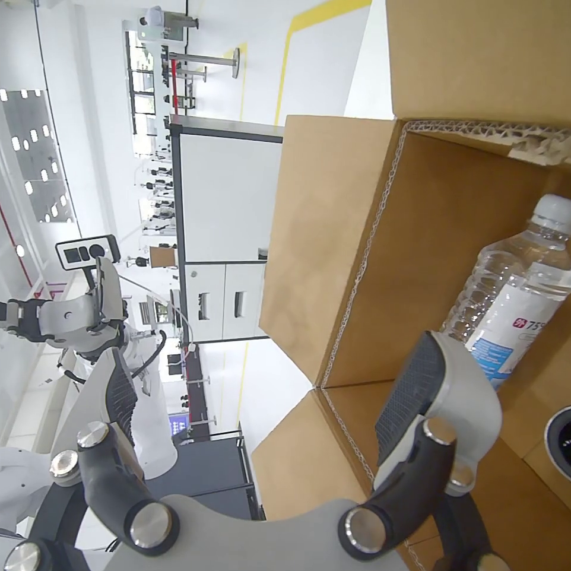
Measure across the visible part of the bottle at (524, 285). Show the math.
Physical span ≈ 6.7 cm
Endpoints: (480, 252), (557, 310)
Span in the image = √((557 − 480)² + (310 − 252)²) = 96 px
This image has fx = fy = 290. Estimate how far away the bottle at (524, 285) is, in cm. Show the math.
Distance from the camera = focal length × physical span / span in the image = 290 × 6.7 / 96 = 20.2 cm
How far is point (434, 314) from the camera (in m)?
0.273
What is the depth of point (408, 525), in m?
0.057
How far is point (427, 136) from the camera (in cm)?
17.7
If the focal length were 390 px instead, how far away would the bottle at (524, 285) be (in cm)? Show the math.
Distance from the camera = focal length × physical span / span in the image = 390 × 6.7 / 96 = 27.2 cm
